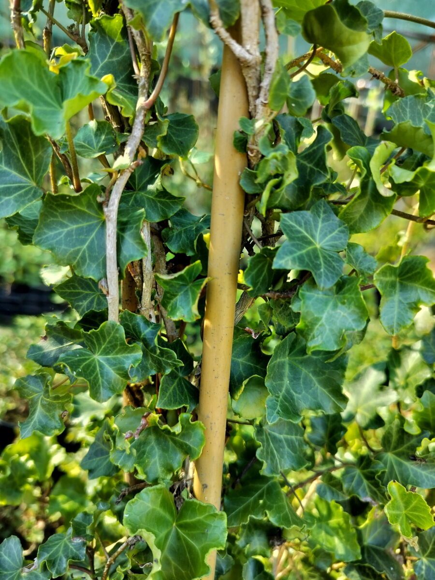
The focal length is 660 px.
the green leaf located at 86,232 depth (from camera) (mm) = 374
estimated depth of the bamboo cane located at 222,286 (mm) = 375
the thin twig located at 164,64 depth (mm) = 351
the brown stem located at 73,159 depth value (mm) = 374
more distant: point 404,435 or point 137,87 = point 404,435
